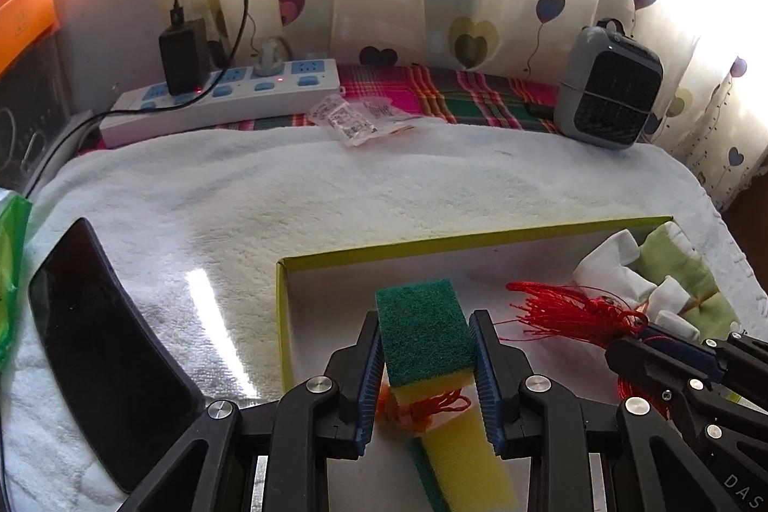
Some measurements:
Could the robot's hand less easily wrap fully around the green-topped yellow sponge at (424, 332) than around the grey heater at (609, 89)? no
If someone claimed the green-topped yellow sponge at (424, 332) is smaller than the grey heater at (609, 89), would they be in error? no
If a divider were set up midway between the power strip at (221, 99) and the grey heater at (609, 89), which compartment would the power strip at (221, 99) end up in, from the camera's view: right or left? left
If a laser dot intended for the power strip at (221, 99) fell on the plastic packet at (357, 118), would the dot be off to the left or right of where it should be? right
If the two objects were slid sideways until they lined up along the camera's line of sight, which would be blocked from view, the green-topped yellow sponge at (424, 332) or the plastic packet at (357, 118)? the plastic packet
